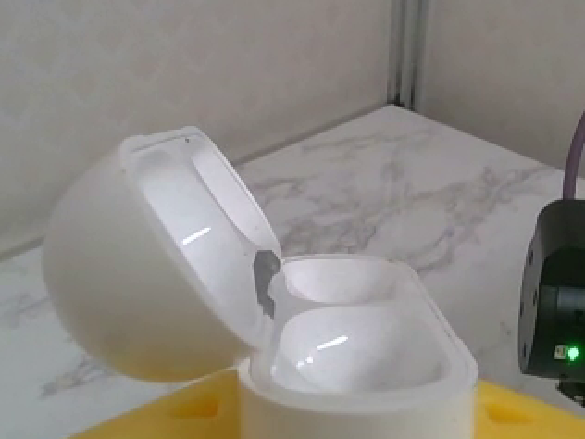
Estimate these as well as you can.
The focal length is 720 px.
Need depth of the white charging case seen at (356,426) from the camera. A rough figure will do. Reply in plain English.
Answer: I'd say 0.05 meters.
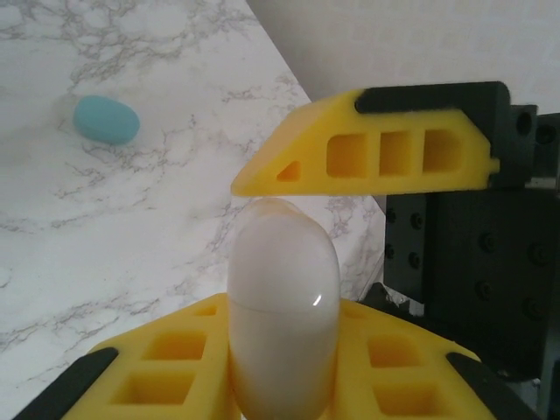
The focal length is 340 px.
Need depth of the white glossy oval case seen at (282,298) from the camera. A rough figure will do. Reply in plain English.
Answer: I'd say 0.05 meters.
